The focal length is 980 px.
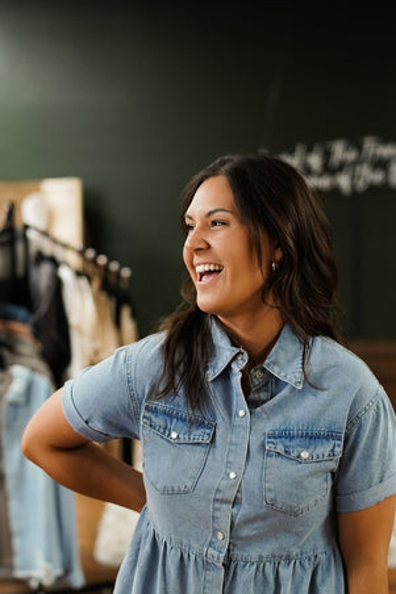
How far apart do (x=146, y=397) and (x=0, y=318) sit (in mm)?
2263

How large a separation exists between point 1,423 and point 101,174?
116 inches

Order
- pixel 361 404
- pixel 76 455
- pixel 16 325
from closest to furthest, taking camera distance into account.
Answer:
pixel 361 404 < pixel 76 455 < pixel 16 325

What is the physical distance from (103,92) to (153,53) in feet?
1.28

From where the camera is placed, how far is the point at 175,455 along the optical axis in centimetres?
141

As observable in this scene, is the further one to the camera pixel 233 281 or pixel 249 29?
pixel 249 29

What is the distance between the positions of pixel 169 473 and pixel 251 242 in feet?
1.16

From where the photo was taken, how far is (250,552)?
139 centimetres

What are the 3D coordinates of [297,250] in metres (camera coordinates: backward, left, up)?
(-1.41, -0.14, 0.07)

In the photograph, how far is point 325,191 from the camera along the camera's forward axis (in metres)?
6.05

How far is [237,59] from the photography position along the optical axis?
6.02m

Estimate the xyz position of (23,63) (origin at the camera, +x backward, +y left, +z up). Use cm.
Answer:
(-615, 110, 146)

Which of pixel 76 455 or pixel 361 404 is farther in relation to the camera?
pixel 76 455

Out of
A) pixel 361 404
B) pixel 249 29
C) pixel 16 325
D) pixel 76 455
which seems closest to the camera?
pixel 361 404

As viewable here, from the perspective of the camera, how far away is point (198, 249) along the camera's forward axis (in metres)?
1.42

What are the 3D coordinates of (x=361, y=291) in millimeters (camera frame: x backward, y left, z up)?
(-6104, -1006, 35)

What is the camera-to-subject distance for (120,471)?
170cm

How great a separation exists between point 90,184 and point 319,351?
4882 mm

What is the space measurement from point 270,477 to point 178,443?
0.15 meters

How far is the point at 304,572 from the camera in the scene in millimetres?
1413

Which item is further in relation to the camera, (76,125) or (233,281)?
(76,125)

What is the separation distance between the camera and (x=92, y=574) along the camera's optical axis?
4160 mm

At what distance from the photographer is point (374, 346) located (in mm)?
5815
